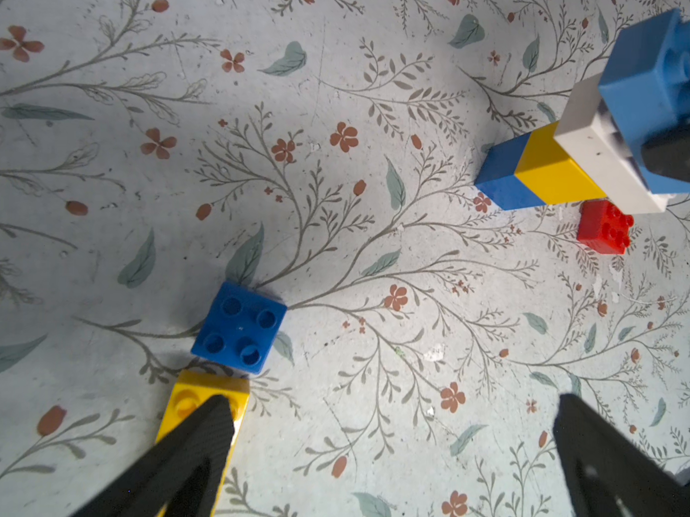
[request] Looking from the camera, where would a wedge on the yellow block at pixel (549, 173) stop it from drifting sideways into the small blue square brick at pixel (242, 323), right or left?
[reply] left
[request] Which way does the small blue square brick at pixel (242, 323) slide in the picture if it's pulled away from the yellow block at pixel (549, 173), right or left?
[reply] left
